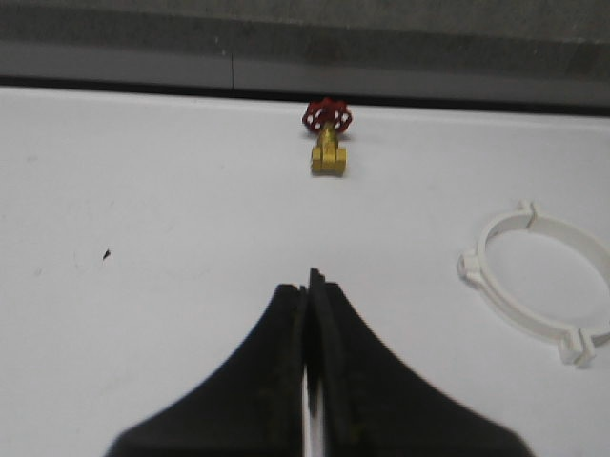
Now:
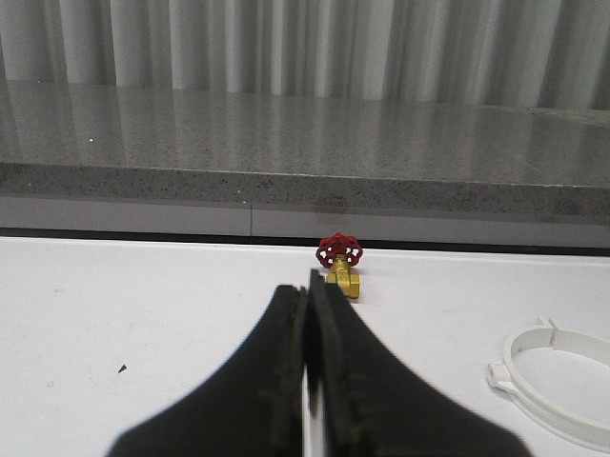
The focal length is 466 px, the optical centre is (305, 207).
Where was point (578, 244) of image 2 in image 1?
[584, 102]
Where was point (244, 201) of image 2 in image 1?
[223, 51]
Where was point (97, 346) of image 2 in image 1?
[80, 227]
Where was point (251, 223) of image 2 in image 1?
[232, 74]
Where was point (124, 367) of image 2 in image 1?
[108, 252]
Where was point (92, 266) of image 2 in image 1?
[62, 126]
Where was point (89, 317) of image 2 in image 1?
[67, 193]
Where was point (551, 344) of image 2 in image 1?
[527, 227]
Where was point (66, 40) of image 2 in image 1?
out of view
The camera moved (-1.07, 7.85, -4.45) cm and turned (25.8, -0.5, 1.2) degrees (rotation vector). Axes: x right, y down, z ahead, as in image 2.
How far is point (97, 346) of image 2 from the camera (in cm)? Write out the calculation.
Same point in image 1: (80, 227)
Lens distortion: small
Without the rotation = (80, 227) rotated by (-25.8, 0.5, -1.2) degrees = (58, 463)
Disparity in y = 463 - 346 = 117 px
Pixels from centre = 463 - 207 = 256 px
Depth = (focal length · move down - pixels from centre · move ahead) / disparity = (466 · 7.85 - 256 · (-4.45)) / 117 = (3658.1 - (-1139.2)) / 117 = 4797.3 / 117 = 41.0 cm
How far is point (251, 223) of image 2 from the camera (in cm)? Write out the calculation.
Same point in image 1: (232, 74)
Lens distortion: small
Without the rotation = (232, 74) rotated by (-25.8, 0.5, -1.2) degrees = (237, 290)
Disparity in y = 290 - 223 = 67 px
Pixels from centre = 290 - 207 = 83 px
Depth = (focal length · move down - pixels from centre · move ahead) / disparity = (466 · 7.85 - 83 · (-4.45)) / 67 = (3658.1 - (-369.35)) / 67 = 4027.45 / 67 = 60.1 cm
